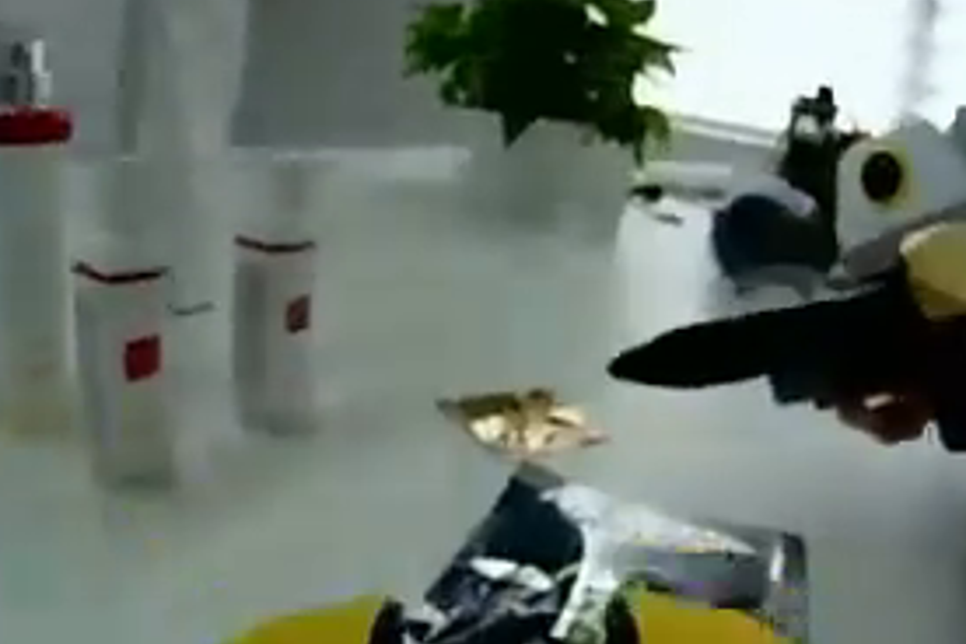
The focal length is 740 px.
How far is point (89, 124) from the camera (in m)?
2.61
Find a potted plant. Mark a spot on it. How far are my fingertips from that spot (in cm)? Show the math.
Where the fingertips would meet: pixel (471, 547), depth ~ 12.4 cm
Potted plant: pixel (547, 50), depth ~ 92.3 cm
Forward = object depth - fingertip depth = 92.3 - 12.4 = 79.9 cm
Right of the fingertips ~ 8.2 cm
Down from the fingertips ~ -32.0 cm
Straight-line distance = sqrt(forward**2 + right**2 + down**2) = sqrt(79.9**2 + 8.2**2 + (-32.0)**2) = 86.5 cm
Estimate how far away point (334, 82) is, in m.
2.99
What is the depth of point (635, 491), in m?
0.30
